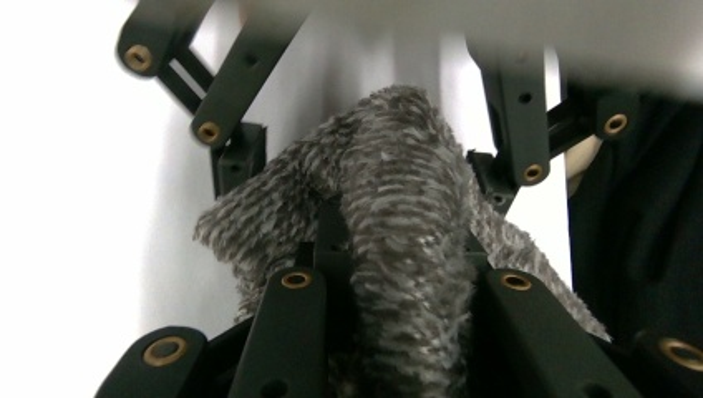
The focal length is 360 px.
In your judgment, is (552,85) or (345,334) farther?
(552,85)

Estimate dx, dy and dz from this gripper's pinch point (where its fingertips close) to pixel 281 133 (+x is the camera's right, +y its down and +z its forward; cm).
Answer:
(-3.9, -3.5, 3.7)

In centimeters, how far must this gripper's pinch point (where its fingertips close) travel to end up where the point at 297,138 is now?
5.9

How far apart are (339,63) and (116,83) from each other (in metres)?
0.091

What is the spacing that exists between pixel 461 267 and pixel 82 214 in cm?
14.5

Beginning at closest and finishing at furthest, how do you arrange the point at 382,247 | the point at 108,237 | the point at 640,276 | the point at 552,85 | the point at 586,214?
1. the point at 382,247
2. the point at 108,237
3. the point at 552,85
4. the point at 640,276
5. the point at 586,214

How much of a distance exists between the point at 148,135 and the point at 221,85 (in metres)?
0.071

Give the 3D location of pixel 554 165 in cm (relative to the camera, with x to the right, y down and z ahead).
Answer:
(9.1, -1.5, 16.1)

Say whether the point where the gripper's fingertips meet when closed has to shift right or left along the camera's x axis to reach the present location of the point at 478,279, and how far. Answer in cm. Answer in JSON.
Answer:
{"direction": "right", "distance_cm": 1.7}

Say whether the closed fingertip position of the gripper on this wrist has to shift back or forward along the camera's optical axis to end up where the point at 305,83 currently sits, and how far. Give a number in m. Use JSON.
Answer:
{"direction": "forward", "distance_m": 0.039}

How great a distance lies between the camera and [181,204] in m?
0.144

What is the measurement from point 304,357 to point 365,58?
0.134 meters

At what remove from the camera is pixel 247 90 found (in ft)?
0.308

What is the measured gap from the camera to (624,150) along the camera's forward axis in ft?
0.829

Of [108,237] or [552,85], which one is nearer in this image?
[108,237]

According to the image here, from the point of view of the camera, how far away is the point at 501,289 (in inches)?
2.68

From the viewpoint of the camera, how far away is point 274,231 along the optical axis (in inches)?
3.51

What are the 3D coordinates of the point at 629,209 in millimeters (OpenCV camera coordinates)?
(178, 7, 229)

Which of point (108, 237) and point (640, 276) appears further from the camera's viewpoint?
point (640, 276)

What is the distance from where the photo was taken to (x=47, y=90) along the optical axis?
0.142 metres

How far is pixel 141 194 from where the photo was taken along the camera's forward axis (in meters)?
0.143

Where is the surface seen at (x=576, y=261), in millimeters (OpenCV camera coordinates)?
(151, 42, 241)

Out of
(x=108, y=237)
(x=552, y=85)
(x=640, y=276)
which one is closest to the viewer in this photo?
(x=108, y=237)

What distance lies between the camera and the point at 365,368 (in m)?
0.069

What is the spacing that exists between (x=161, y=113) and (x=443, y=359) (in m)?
0.139

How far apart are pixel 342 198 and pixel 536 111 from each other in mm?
56

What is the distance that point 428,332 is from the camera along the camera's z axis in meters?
0.064
